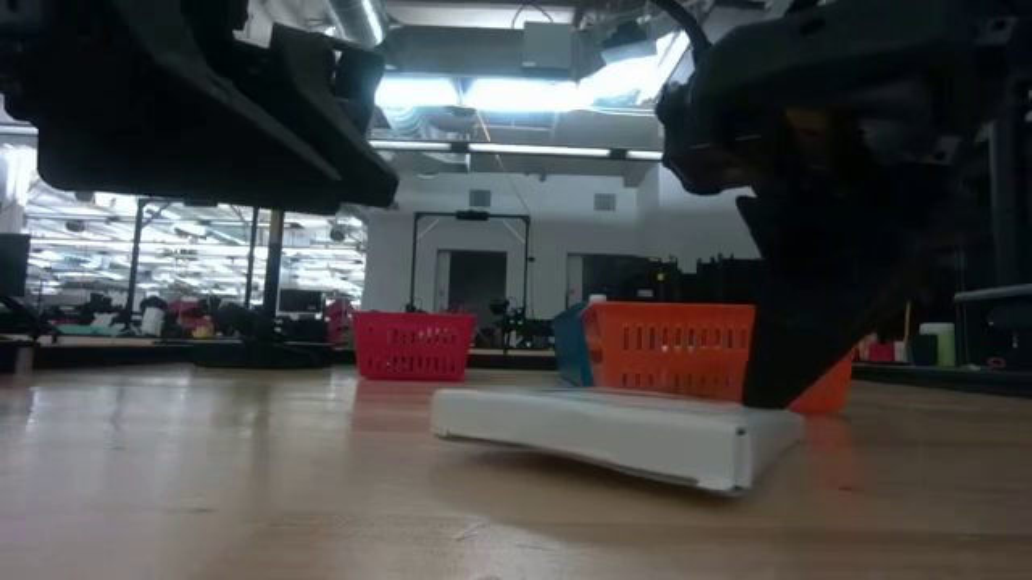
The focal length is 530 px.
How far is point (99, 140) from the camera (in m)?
0.15
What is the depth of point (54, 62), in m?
0.13
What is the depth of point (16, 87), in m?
0.14
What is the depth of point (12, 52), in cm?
13.4
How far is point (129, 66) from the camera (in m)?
0.14
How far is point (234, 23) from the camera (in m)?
0.20
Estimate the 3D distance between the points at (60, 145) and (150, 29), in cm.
3.9
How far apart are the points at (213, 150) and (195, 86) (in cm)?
1.7
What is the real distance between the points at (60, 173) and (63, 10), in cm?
4.2
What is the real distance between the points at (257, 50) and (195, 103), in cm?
7.0
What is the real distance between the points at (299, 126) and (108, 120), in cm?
5.3
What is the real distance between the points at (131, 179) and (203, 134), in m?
0.03
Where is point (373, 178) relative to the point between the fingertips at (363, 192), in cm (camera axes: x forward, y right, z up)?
1.0, 0.0, 0.7
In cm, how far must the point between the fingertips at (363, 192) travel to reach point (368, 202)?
1.3
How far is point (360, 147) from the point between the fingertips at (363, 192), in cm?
2.2
